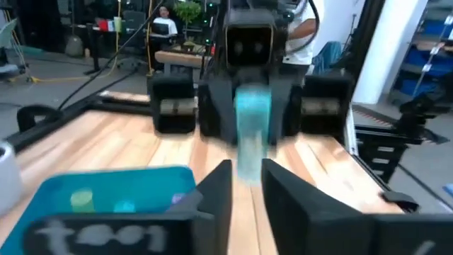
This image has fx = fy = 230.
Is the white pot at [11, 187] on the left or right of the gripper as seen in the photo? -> left
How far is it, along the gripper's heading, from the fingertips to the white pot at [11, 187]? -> roughly 17.3 centimeters
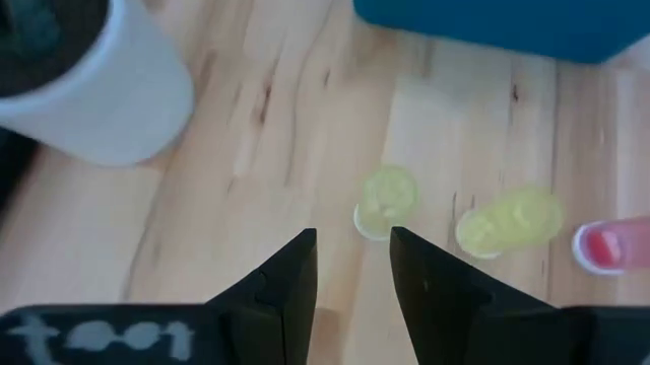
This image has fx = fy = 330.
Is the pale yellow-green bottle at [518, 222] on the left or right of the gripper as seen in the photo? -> right
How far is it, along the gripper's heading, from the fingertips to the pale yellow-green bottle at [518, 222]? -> roughly 1.5 centimeters
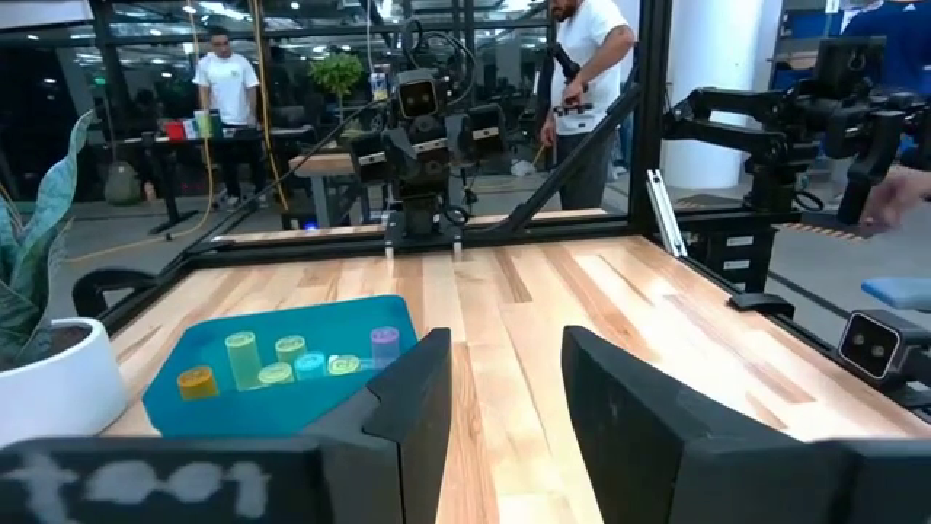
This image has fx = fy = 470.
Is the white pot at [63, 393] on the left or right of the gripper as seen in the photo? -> left
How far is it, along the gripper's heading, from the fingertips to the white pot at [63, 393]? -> roughly 20.1 centimeters
